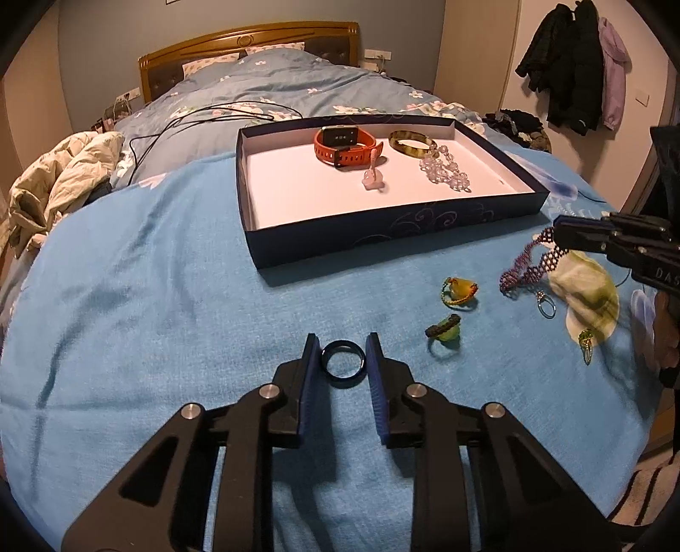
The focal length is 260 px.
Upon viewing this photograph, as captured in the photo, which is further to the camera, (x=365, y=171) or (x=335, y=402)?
(x=365, y=171)

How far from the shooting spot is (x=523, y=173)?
9.31 inches

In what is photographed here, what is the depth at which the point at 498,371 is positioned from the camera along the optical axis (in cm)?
12.2

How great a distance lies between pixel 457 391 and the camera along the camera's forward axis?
0.116 metres

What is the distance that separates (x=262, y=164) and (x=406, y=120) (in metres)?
0.198

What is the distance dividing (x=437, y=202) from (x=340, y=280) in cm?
8.6

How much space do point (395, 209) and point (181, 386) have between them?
16.2 cm

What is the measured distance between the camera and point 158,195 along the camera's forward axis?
0.209 meters

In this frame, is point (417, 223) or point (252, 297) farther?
point (417, 223)

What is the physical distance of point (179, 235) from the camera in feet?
0.581

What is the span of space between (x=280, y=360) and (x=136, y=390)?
3.46 inches

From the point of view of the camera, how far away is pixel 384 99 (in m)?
0.848

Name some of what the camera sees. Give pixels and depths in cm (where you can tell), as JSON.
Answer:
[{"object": "dark ring", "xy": [343, 364]}, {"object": "small pink charm", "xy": [374, 181], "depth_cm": 22.3}, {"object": "green ring", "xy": [444, 333]}, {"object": "shallow dark-blue box", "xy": [332, 242], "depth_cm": 16.5}, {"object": "orange smartwatch", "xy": [344, 147]}, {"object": "thin wire ring", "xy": [546, 306]}]

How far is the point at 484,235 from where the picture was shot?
0.196 meters

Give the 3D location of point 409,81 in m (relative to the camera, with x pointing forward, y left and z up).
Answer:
(1.975, -0.667, 1.891)

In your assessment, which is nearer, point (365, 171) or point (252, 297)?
point (252, 297)

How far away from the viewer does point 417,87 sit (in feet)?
6.686

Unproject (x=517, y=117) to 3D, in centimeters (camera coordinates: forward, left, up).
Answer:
(116.3, -112.8, 101.1)
